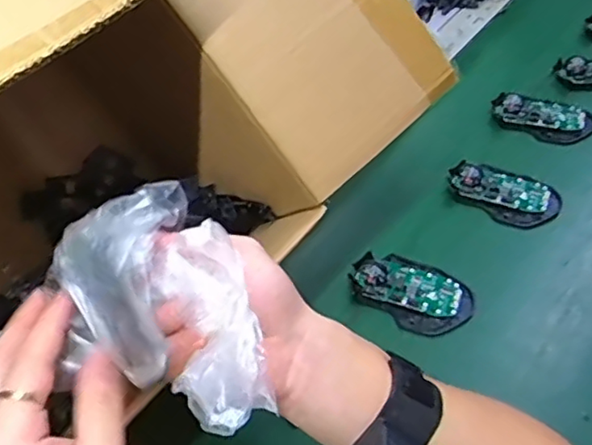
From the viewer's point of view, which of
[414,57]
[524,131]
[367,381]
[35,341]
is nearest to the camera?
[35,341]

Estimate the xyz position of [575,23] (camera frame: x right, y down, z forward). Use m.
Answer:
(0.386, -0.274, 0.845)

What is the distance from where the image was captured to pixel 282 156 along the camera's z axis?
18.66 inches

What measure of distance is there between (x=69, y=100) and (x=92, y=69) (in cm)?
3.9

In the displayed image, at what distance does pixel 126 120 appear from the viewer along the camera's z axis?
1.974ft

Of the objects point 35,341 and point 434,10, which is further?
point 434,10

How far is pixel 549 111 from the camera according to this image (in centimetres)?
73.0

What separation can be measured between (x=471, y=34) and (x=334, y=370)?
673mm

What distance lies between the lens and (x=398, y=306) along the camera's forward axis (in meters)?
0.580

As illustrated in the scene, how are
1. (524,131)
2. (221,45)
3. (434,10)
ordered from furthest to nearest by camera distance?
(434,10) → (524,131) → (221,45)

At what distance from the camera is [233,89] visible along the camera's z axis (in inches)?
18.01

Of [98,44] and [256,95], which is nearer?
[256,95]

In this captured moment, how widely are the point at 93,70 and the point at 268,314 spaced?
0.357 m

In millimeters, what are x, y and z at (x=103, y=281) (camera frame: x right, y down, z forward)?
(-92, 28, 289)

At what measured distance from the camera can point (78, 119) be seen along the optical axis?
595 mm

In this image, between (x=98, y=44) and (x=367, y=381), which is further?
(x=98, y=44)

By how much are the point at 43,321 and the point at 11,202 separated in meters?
0.291

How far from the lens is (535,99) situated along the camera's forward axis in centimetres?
74.9

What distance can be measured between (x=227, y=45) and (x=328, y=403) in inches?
10.48

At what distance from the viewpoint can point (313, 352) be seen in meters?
0.355

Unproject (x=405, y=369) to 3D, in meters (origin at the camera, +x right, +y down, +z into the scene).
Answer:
(0.066, 0.089, 0.373)

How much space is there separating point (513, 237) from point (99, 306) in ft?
1.542

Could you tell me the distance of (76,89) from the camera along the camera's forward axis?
0.585m
